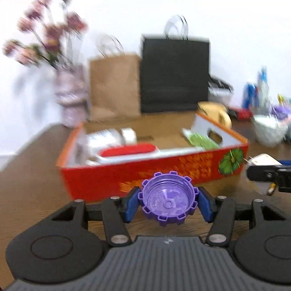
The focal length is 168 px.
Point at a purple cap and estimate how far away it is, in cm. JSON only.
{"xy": [168, 199], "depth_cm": 14.2}
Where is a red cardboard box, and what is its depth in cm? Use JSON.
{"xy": [148, 170], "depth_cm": 24.2}
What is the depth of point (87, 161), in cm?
35.3
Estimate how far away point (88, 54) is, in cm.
55.2
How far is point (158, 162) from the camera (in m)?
0.240
